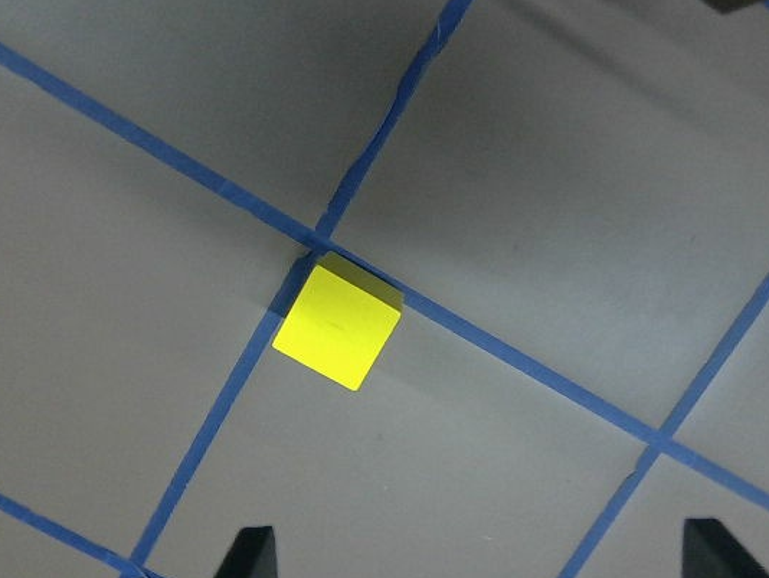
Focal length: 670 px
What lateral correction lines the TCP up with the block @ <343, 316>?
2.1 in to the left
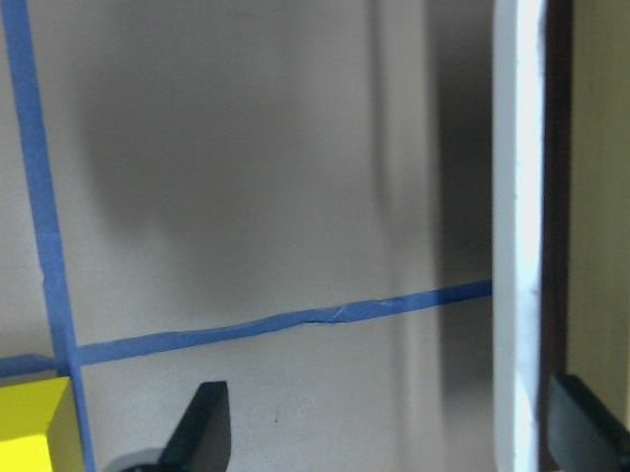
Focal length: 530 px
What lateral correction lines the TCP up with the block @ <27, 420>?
5.6 in to the left
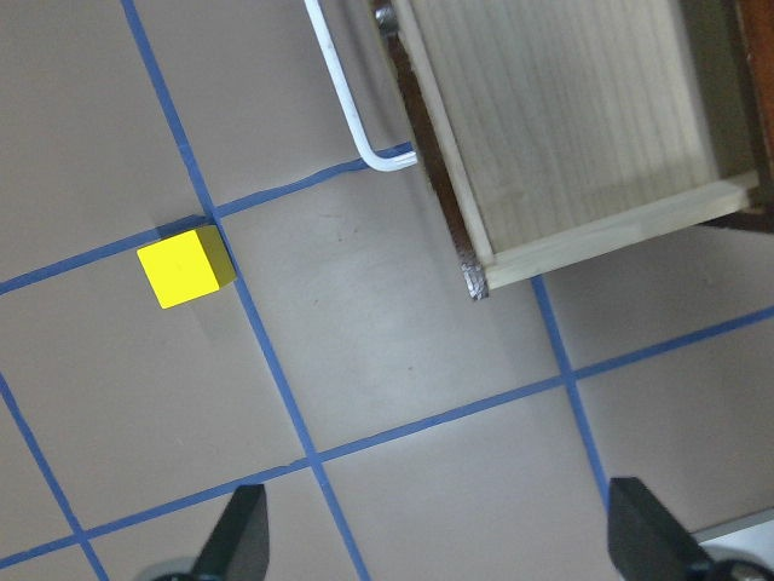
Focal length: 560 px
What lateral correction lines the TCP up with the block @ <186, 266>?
6.7 in to the left
